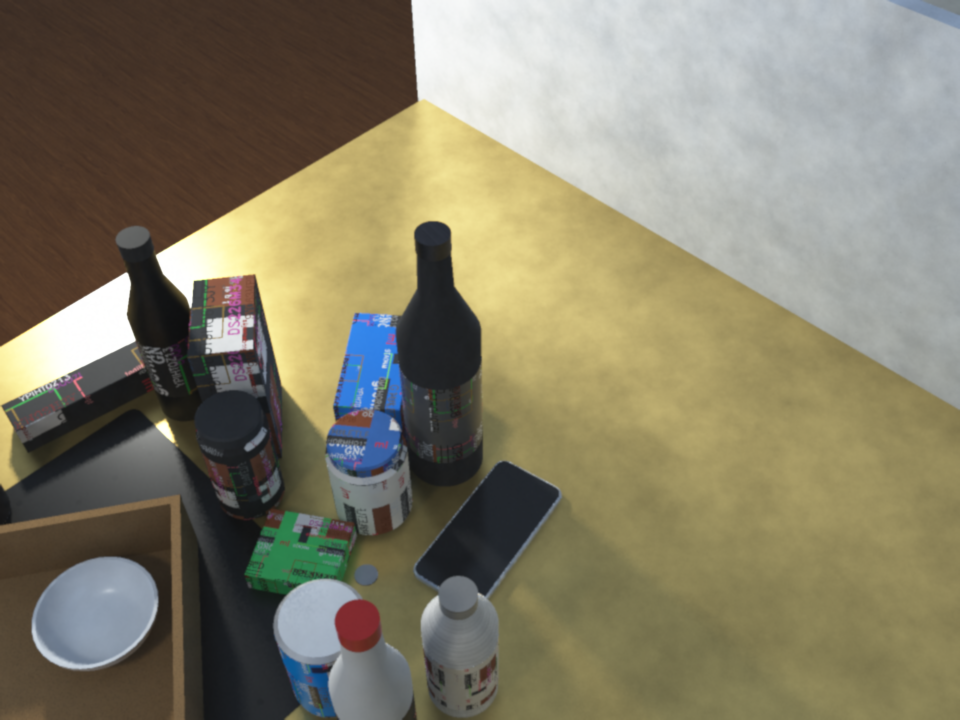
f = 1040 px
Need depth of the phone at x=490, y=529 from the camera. 99.2 centimeters.
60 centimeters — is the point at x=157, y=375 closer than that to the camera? No.
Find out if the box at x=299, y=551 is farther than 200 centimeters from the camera No.
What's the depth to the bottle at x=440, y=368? 90.1 centimeters.
